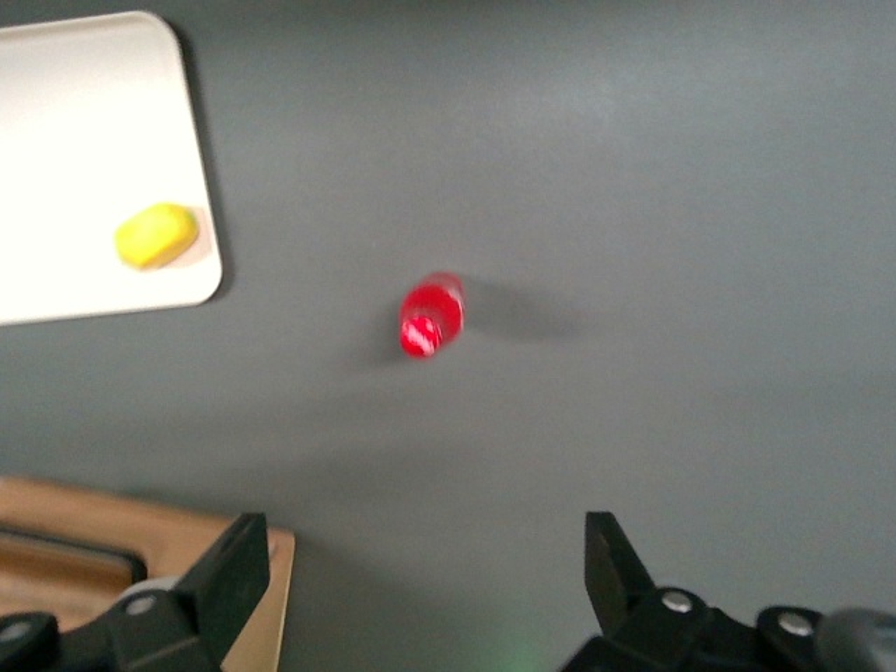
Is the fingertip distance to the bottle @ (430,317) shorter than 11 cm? No.
